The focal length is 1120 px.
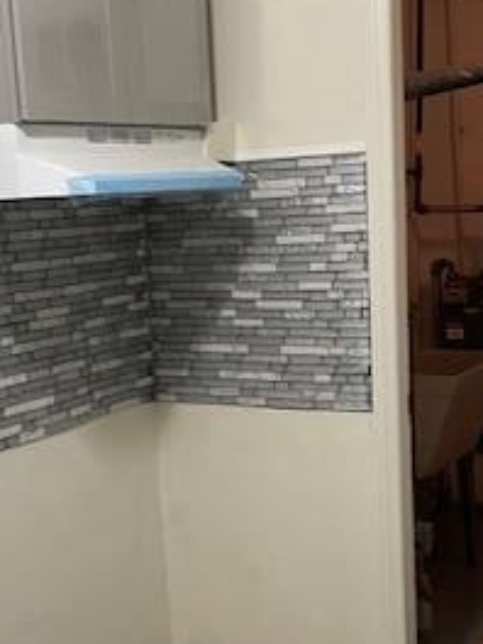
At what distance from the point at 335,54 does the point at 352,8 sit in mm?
114

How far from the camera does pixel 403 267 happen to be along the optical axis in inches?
112

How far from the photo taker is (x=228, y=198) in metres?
2.98

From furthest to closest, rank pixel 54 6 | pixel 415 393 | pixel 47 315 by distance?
1. pixel 415 393
2. pixel 47 315
3. pixel 54 6

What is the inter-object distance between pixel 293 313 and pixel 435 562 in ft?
5.46

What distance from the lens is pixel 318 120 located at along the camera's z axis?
2.84 m

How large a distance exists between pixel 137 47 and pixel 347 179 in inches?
24.5

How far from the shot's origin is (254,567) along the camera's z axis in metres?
3.09

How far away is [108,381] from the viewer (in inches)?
117

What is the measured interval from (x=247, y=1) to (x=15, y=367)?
1104 millimetres

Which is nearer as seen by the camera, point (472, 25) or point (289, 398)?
point (289, 398)

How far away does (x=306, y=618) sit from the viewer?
3029 mm

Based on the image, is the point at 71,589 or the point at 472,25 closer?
the point at 71,589

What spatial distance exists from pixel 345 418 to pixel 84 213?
0.85 metres

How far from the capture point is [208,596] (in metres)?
3.18

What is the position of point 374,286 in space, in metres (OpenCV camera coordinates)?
(0.33, -0.09, 2.82)

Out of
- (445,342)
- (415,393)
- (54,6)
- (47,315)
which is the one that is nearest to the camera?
(54,6)

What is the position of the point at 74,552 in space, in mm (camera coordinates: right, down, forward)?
(-430, 594, 2845)

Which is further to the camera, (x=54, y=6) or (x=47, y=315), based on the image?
(x=47, y=315)

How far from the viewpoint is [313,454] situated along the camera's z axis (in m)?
2.96

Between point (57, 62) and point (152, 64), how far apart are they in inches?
14.0

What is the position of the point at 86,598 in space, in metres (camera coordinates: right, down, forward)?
(-0.41, 0.73, 2.89)

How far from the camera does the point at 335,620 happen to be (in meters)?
2.99
